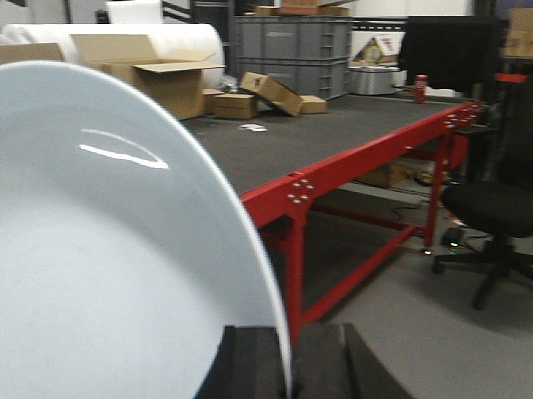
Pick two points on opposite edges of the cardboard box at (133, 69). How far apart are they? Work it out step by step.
True span ≈ 53.0 cm
Edge pixels: (82, 56), (202, 87)
Apparent span = √((202 - 82)² + (87 - 56)²) = 124 px
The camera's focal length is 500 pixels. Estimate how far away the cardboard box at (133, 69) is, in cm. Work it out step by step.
Depth = focal length × true span / apparent span = 500 × 53.0 / 124 = 213.7 cm
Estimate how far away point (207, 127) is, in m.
2.13
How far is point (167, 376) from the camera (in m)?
0.16
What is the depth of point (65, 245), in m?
0.17
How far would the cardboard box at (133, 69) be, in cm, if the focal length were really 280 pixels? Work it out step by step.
Depth = focal length × true span / apparent span = 280 × 53.0 / 124 = 119.7 cm
